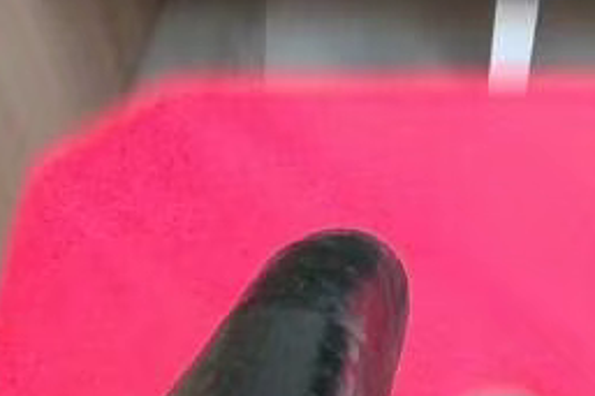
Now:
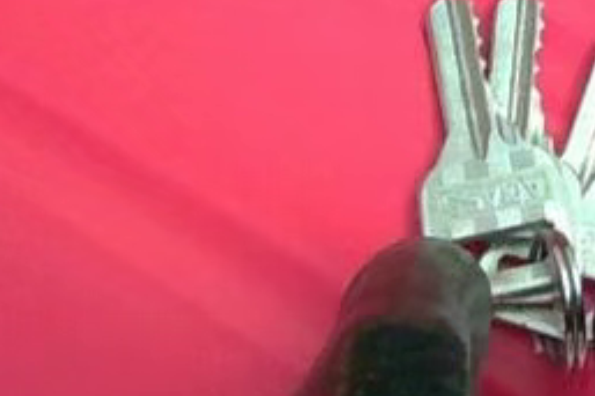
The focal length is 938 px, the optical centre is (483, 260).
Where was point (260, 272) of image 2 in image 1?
out of view
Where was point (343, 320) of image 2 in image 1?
on the gripper
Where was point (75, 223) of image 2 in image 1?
out of view
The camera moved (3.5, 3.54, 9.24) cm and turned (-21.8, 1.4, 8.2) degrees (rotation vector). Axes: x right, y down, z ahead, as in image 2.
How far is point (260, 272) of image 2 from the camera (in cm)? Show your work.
In image 1: out of view, so can't triangulate
Depth by eye ≈ 11.9 cm
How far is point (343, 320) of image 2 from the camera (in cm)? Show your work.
In image 1: it moves with the camera, so can't triangulate
Depth by eye ≈ 8.5 cm
